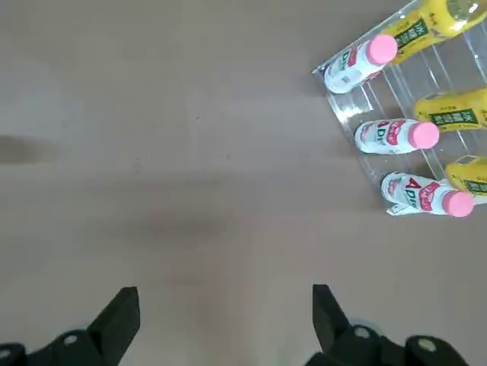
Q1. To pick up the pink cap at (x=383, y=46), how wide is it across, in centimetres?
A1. Something like 4.2 centimetres.

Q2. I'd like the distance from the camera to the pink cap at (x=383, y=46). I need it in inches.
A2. Roughly 16.3 inches.

